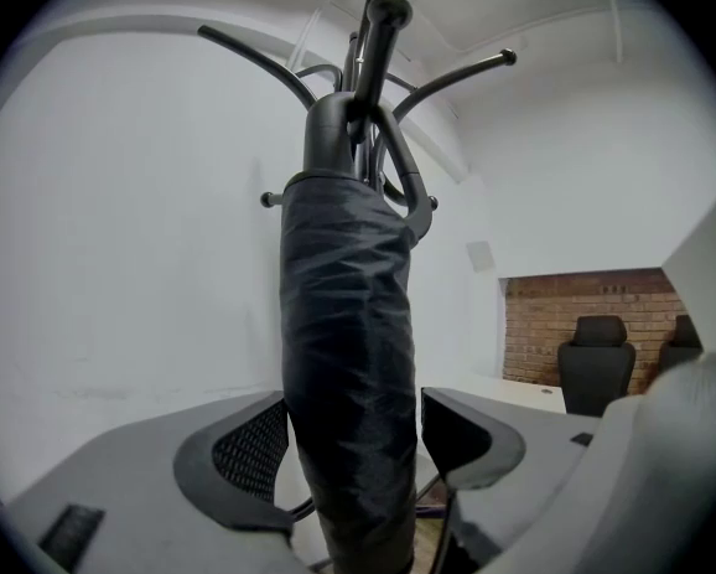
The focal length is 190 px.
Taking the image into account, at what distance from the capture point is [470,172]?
1.380 meters

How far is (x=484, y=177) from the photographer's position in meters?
1.287

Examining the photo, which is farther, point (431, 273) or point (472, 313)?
point (472, 313)

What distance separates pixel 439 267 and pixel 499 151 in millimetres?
1347

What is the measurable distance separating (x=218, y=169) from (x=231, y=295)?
0.988 feet

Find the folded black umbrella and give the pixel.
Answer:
[347, 386]

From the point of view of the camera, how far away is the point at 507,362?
3.927 feet

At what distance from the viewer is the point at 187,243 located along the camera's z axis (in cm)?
29.8

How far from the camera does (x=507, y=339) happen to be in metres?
1.232

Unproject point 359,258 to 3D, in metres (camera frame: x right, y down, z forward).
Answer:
(0.001, -0.012, 0.076)

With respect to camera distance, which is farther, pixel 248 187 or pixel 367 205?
pixel 248 187

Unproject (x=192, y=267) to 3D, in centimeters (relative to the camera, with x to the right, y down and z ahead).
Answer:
(-33.3, -4.3, 30.3)

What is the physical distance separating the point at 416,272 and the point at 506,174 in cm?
132.7

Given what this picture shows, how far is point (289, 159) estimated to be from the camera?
1.470ft

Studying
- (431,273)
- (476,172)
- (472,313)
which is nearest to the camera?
(431,273)

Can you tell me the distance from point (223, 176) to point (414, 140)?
1089 mm

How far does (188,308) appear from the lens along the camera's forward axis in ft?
0.961

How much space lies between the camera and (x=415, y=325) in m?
0.744
